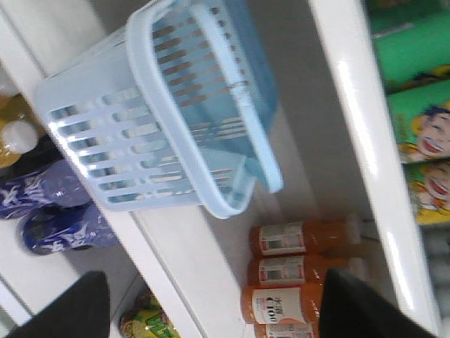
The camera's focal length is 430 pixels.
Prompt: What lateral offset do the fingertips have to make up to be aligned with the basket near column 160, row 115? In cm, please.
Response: Left by 3.8 centimetres

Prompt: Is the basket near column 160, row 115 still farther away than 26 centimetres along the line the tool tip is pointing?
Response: No

